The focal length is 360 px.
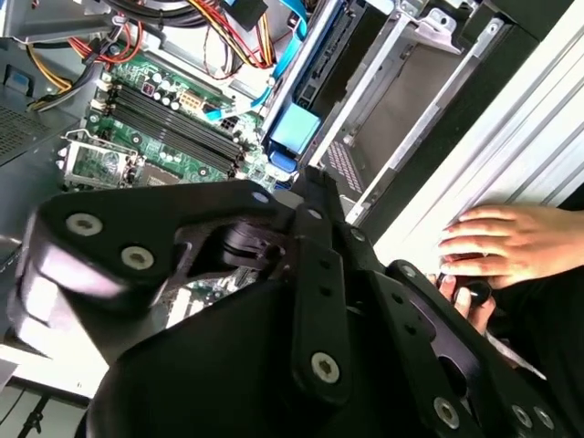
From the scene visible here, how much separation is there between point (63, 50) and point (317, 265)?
0.369 m

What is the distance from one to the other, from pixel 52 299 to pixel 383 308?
71 millimetres

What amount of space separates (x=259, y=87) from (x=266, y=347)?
32.4cm

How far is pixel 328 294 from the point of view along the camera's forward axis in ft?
0.279

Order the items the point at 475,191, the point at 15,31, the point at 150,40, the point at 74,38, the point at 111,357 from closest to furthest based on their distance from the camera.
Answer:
the point at 111,357
the point at 15,31
the point at 74,38
the point at 150,40
the point at 475,191

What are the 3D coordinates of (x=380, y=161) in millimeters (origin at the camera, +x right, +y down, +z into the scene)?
(73, -45, 293)

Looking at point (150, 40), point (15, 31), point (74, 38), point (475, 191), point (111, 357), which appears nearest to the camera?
point (111, 357)

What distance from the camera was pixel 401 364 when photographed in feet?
0.245

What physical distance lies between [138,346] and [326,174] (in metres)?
0.116

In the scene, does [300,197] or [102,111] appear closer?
[300,197]

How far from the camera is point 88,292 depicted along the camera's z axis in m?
0.067

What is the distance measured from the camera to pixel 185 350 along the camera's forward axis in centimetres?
6.4

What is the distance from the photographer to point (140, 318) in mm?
73

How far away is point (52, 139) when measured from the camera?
0.328 metres

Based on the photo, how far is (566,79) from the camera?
1.194 ft

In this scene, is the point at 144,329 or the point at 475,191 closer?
the point at 144,329

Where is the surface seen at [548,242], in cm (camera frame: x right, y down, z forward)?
(29.6, 2.9, 40.9)

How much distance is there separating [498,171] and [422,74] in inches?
7.71

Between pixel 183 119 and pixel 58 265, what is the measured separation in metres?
0.313

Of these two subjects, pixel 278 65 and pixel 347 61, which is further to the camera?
pixel 278 65

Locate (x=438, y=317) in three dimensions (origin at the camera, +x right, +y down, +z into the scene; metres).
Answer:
(0.044, 0.030, 0.107)

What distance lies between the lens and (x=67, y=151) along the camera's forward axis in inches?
13.74

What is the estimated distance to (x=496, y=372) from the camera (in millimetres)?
90
